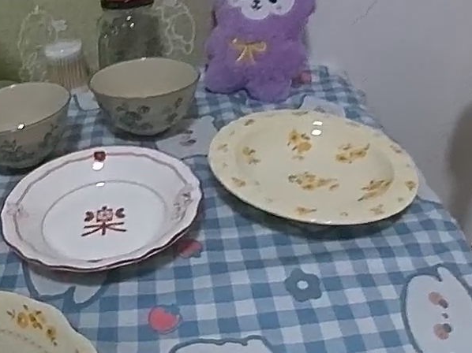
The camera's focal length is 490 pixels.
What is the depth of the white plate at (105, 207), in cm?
42.2
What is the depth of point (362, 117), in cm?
56.3
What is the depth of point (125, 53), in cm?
60.1
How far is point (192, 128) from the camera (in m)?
0.573
